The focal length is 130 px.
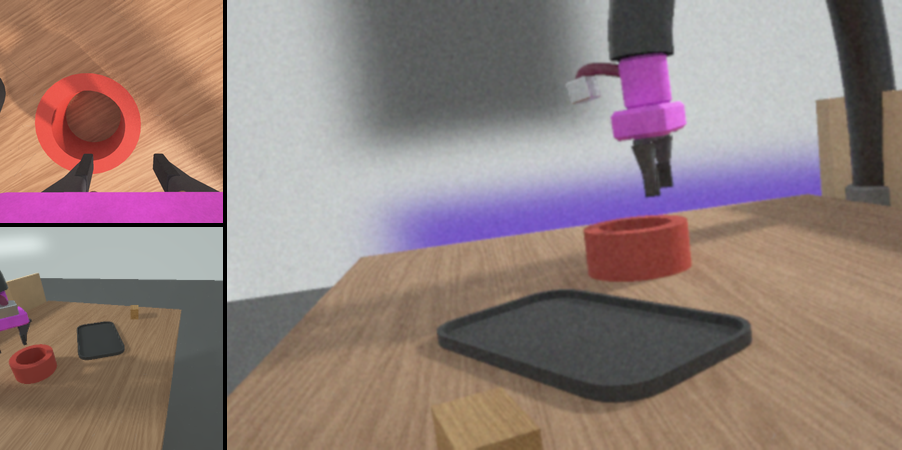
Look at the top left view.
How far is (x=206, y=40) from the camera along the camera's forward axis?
0.17 metres

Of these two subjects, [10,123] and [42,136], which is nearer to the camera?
[42,136]

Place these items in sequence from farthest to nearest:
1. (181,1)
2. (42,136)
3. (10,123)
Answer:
(10,123), (181,1), (42,136)

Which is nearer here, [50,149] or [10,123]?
[50,149]

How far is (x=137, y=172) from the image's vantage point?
7.96 inches

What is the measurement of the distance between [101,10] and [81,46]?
48mm

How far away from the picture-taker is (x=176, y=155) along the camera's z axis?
0.20 meters

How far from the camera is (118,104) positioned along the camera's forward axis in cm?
13.2

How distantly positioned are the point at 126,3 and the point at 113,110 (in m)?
0.13

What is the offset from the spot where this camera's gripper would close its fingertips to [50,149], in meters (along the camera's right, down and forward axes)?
(-0.075, -0.003, 0.026)

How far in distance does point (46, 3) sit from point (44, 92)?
0.343ft

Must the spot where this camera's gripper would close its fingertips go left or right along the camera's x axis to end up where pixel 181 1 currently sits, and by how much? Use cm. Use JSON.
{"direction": "right", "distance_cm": 7.3}

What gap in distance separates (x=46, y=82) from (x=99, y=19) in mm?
103

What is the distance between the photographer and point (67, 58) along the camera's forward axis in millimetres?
167

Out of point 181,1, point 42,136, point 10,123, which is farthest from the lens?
point 10,123

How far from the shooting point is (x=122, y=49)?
16.7 cm

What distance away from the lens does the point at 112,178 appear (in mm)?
203

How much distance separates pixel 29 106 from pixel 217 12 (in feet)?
0.88

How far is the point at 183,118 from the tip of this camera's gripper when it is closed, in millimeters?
123

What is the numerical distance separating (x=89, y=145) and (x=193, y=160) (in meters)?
0.16

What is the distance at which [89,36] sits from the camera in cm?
16.3

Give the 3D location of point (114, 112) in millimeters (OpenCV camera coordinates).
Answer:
(5, 1, 183)

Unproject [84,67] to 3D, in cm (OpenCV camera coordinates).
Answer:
(-3.5, -5.6, 17.0)

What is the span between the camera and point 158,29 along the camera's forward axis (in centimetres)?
16.3

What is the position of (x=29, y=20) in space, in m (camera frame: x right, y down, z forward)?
(-0.098, -0.109, 0.157)
